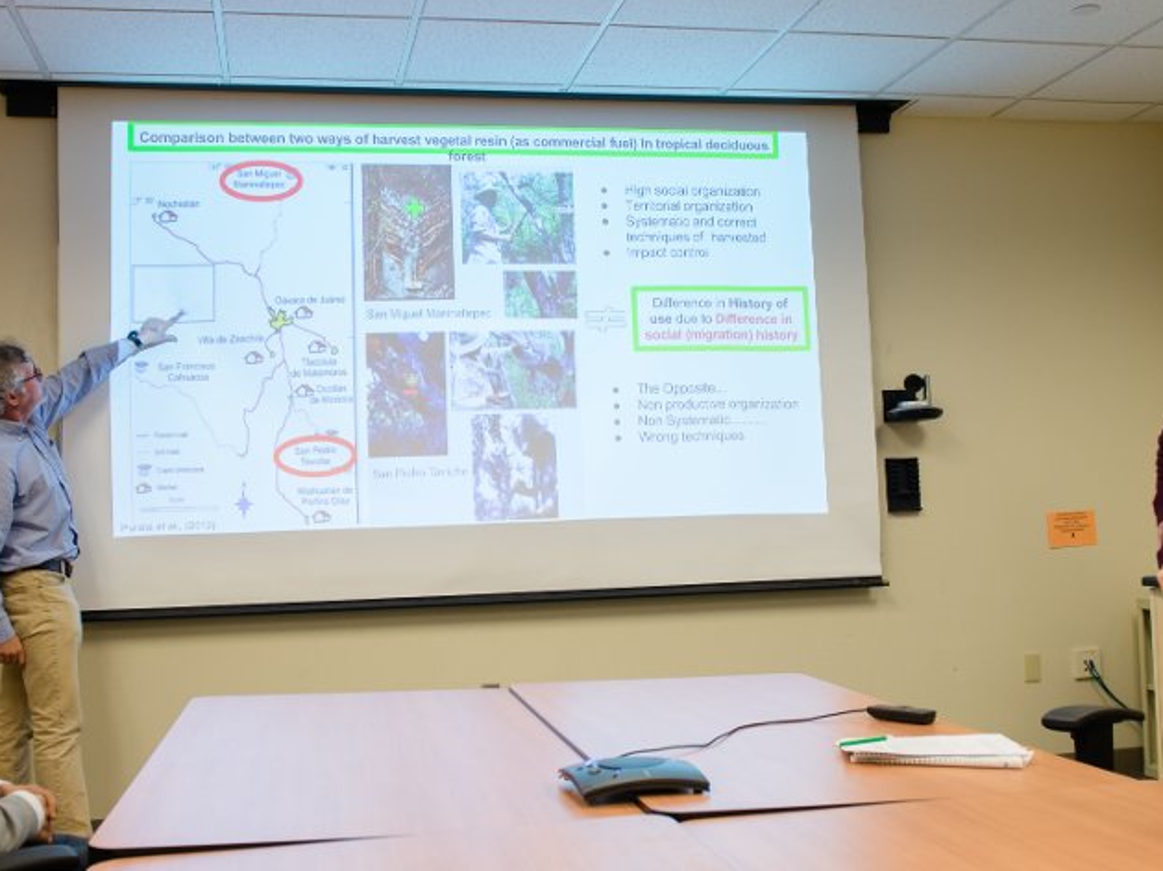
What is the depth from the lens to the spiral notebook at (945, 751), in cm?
192.0
